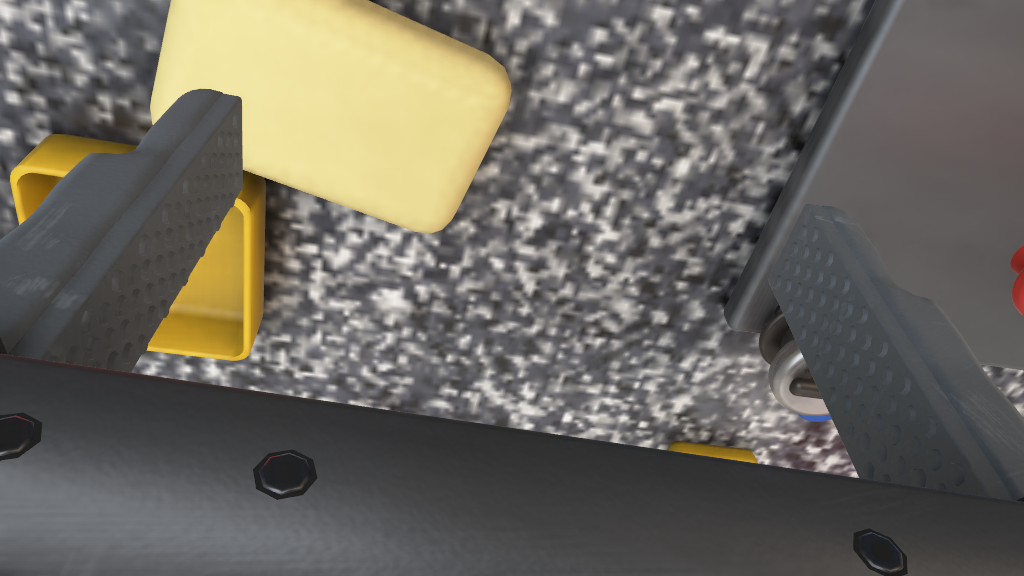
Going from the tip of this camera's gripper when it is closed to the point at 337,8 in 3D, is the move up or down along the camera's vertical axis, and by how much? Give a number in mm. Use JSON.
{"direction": "up", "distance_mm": 67}

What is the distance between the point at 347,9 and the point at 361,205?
0.219 feet

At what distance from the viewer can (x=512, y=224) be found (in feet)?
1.014

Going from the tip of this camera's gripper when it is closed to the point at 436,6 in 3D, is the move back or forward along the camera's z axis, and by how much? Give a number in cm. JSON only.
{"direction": "forward", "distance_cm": 10.3}

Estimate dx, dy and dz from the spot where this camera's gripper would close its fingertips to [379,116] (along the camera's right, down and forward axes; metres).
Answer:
(-0.046, -0.037, 0.094)

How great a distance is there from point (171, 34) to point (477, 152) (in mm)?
101

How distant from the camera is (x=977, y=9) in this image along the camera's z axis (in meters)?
0.249

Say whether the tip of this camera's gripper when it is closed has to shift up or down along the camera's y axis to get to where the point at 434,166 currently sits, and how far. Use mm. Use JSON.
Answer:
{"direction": "up", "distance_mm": 23}

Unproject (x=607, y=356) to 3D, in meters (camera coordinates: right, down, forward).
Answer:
(0.045, 0.032, 0.356)

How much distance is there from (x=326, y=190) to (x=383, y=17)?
62mm

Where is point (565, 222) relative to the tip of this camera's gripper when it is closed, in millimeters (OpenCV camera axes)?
(19, -8, 158)

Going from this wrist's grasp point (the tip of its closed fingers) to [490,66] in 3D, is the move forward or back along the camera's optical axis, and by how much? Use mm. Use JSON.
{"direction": "forward", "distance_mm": 96}

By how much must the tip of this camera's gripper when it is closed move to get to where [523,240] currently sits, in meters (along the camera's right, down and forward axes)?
(0.002, -0.001, 0.162)

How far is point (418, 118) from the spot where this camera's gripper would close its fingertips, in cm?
10.7

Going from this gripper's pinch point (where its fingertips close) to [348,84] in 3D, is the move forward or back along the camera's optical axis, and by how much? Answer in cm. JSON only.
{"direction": "forward", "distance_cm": 8.7}

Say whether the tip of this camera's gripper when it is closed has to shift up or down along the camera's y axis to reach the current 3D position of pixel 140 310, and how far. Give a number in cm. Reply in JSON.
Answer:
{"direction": "down", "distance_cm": 2.2}

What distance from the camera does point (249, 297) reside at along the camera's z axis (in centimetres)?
29.1

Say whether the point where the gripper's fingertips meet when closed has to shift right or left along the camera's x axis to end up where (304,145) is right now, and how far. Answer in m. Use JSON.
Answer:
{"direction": "left", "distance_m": 0.072}

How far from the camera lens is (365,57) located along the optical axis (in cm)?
23.4

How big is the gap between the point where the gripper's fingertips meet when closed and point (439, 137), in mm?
108
